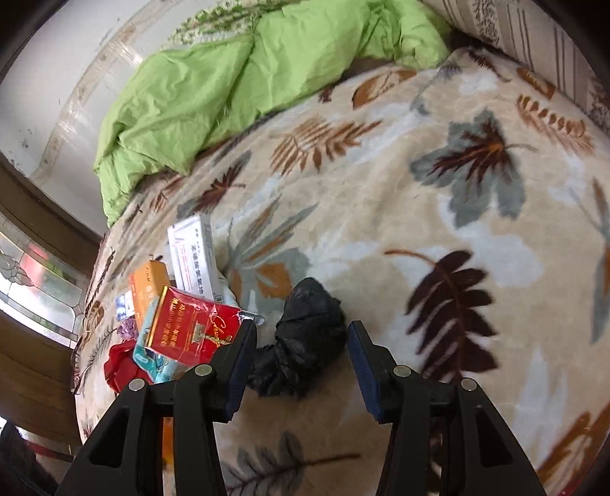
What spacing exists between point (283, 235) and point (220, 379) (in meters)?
0.163

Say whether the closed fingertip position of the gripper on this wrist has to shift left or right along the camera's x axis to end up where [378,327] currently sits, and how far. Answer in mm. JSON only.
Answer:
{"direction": "right", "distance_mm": 48}

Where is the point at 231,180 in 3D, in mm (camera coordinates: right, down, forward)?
(-104, -125, 327)

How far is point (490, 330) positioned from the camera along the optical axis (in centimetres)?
9.9

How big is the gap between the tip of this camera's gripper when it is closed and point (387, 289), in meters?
0.063

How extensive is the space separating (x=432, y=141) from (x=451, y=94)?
5.16 inches

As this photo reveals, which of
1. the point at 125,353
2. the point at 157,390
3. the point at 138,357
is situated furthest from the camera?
the point at 125,353

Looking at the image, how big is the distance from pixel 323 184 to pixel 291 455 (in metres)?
0.236

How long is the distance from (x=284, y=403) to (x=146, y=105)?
59.1 centimetres

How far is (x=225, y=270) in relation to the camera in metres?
0.235

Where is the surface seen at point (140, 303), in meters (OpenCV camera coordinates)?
(-0.174, 0.043, 0.207)

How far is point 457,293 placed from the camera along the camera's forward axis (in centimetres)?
12.1

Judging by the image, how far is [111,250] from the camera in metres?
0.509

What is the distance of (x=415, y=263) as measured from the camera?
146 mm

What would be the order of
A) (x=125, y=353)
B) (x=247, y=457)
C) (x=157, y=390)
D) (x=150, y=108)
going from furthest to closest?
(x=150, y=108)
(x=125, y=353)
(x=247, y=457)
(x=157, y=390)

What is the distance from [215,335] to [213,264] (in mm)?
60

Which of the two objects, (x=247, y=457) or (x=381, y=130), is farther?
(x=381, y=130)

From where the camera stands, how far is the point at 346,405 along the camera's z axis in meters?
0.121

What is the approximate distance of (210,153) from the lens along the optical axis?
43.4 centimetres

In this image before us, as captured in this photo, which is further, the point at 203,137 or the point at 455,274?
the point at 203,137

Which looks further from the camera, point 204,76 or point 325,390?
point 204,76

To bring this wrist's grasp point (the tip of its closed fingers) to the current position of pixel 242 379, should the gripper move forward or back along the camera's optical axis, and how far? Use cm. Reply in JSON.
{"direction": "back", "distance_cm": 4.9}

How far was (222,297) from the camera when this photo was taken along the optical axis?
18.7 centimetres

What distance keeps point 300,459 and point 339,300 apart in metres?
0.115

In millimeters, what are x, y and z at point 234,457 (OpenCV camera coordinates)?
(-51, 148, 128)

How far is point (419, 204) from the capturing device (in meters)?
0.165

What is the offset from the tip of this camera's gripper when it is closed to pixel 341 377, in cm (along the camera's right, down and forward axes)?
(2.4, 3.5, 0.3)
